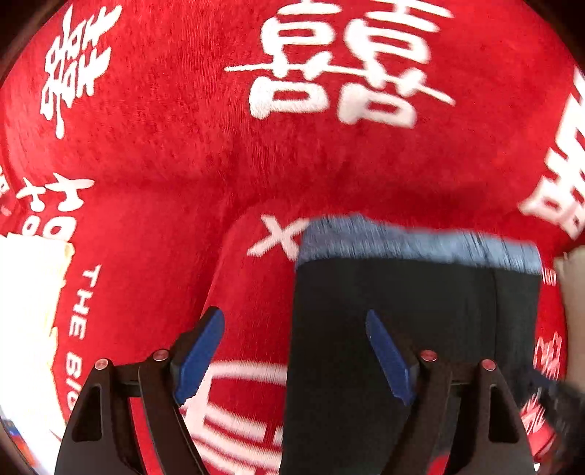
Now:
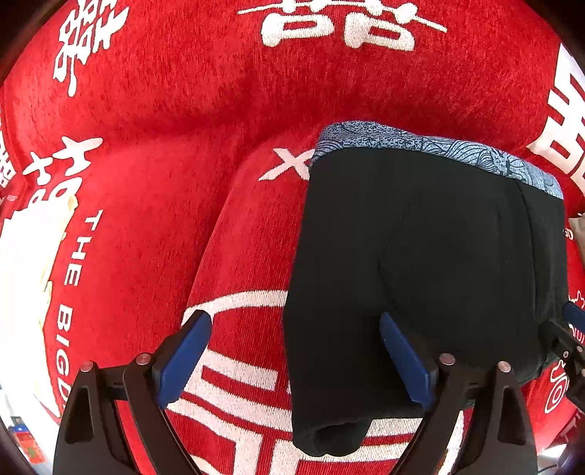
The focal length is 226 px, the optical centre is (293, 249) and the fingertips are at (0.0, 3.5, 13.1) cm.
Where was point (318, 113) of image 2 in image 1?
[307, 186]
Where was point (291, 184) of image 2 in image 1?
[278, 264]
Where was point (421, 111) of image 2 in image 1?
[413, 187]
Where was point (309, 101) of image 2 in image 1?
[298, 175]
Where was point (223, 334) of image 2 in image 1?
[221, 395]
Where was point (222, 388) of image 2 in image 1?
[222, 433]
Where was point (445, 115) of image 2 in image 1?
[437, 190]
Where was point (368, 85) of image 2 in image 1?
[360, 163]
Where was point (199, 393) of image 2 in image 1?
[203, 435]
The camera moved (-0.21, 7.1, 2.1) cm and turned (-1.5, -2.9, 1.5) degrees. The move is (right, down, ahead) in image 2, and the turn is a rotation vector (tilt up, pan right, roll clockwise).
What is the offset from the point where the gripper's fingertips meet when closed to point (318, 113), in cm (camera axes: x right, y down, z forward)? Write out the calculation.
Same point in image 1: (307, 186)
Lens distortion: too large to triangulate
Depth ≈ 20.6 cm
Right of the camera ≈ 2.6 cm
Down from the camera ≈ -14.3 cm
From the fingertips = (right, down, depth) − fingertips = (2.6, -14.3, 20.6) − (0.0, 3.5, 13.1) = (2.6, -17.8, 7.5) cm
Between the fingers? no
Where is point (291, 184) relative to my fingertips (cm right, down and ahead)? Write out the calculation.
Same point in image 1: (278, 264)
Lens distortion: small
With the camera's turn undone = (278, 264) rotated by (1.5, 2.9, -1.5) degrees = (290, 258)
Shift in y = 258 − 184 = 74 px
Pixels from centre = 258 − 249 = 9 px
Depth = (focal length × move down − pixels from centre × move ahead) ÷ shift = (226 × 7.1 − 9 × 2.1) ÷ 74 = (1604.6 − 18.9) ÷ 74 = 1585.7 ÷ 74 = 21.4 cm
Right of the camera = (x − centre x) × depth ÷ focal length = (291 − 293) × 21.4 ÷ 226 = -0.2 cm
Down from the camera = (y − centre y) × depth ÷ focal length = (184 − 249) × 21.4 ÷ 226 = -6.2 cm
From the fingertips = (right, down, depth) − fingertips = (-0.2, -6.2, 21.4) − (0.0, 3.5, 13.1) = (-0.2, -9.7, 8.3) cm
Between the fingers? no
